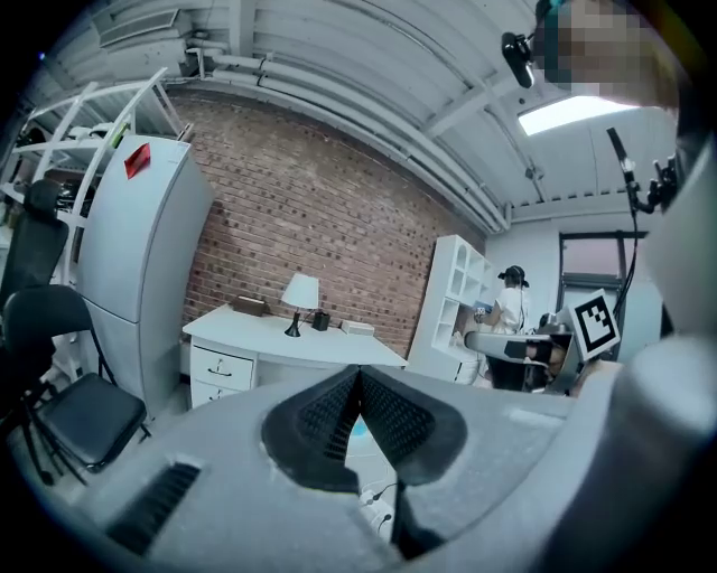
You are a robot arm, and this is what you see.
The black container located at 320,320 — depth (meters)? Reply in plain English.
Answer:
I'd estimate 1.19 m.
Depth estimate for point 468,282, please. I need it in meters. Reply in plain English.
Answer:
1.83 m, roughly.
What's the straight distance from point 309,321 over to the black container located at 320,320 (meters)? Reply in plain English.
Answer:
~0.20 m
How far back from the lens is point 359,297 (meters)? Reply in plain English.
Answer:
It's 1.51 m away.
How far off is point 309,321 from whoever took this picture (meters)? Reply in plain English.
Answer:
1.33 m.
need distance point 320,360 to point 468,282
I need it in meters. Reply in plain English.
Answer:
Looks like 1.91 m.
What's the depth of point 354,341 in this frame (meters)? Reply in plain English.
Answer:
It's 1.18 m away.
